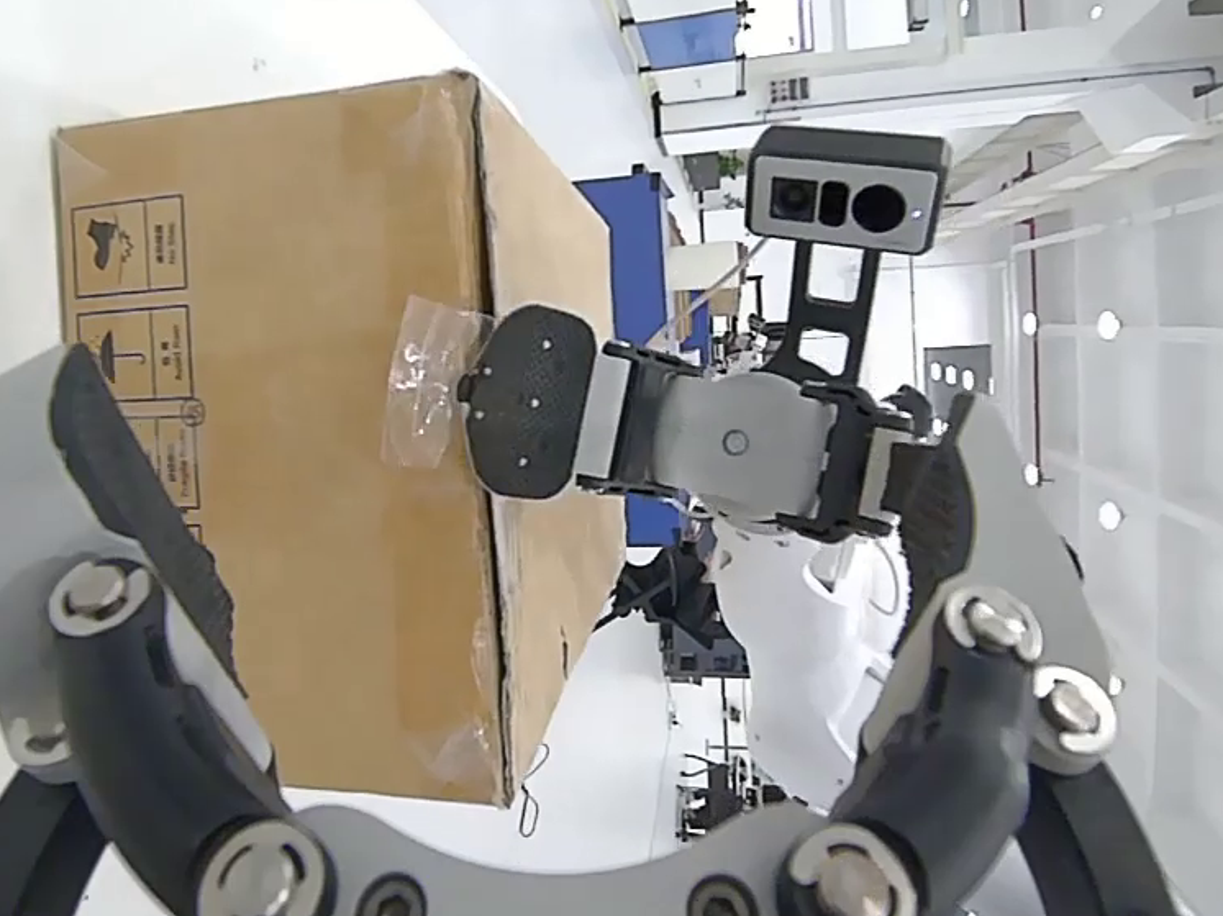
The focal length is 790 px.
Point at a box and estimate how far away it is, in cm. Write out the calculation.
Location: (248, 258)
Edge pixels: (323, 96), (369, 791)
Size in the image = √((369 − 323)² + (791 − 96)²) = 697 px
Actual size ≈ 23.2 cm
Depth = focal length × actual size / size in the image = 790 × 23.2 / 697 = 26.3 cm
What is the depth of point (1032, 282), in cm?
867.6
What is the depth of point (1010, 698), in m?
0.07
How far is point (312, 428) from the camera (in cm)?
26.2
